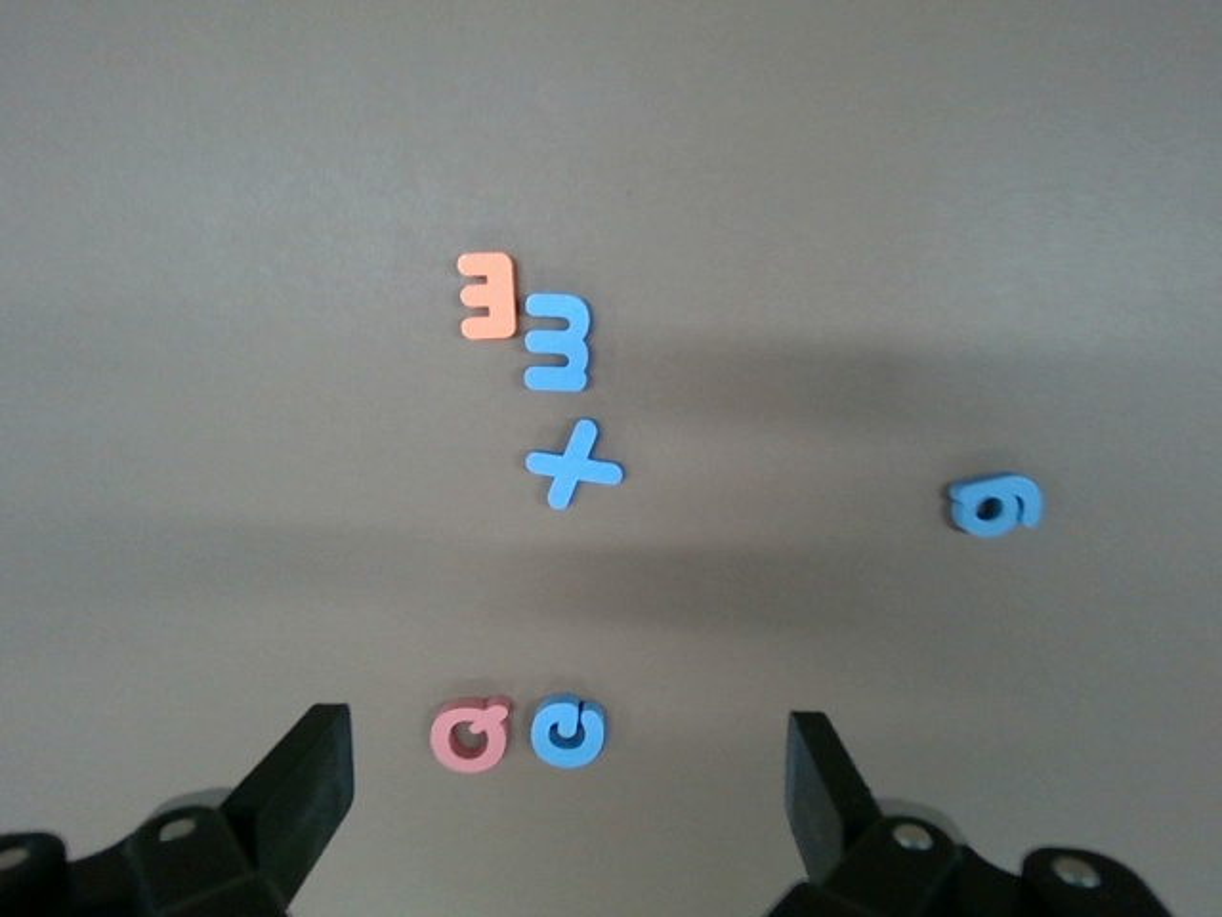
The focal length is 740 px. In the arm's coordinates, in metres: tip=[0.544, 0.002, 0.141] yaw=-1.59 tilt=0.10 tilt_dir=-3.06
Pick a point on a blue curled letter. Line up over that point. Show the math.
Blue curled letter: at (569, 725)
Where the gripper would land: (588, 547)
Offset right in the picture ≈ -0.010 m
Offset up in the picture ≈ -0.078 m
Picture right, in the arm's axes = (cos(yaw), sin(yaw)) = (cos(-1.59), sin(-1.59)) = (-0.019, -1.000)
Picture up, in the arm's axes = (-sin(yaw), cos(yaw)) = (1.000, -0.019)
Move = offset right * picture right + offset up * picture up = -0.010 * (-0.019, -1.000) + (-0.078) * (1.000, -0.019) = (-0.078, 0.011) m
Goal = tip + move = (0.544, 0.002) + (-0.078, 0.011) = (0.466, 0.013) m
Distance to move = sqrt((-0.078)^2 + 0.011^2) = 0.079 m
Lined up to begin with (within 0.02 m)? 0.079 >= 0.02, so no
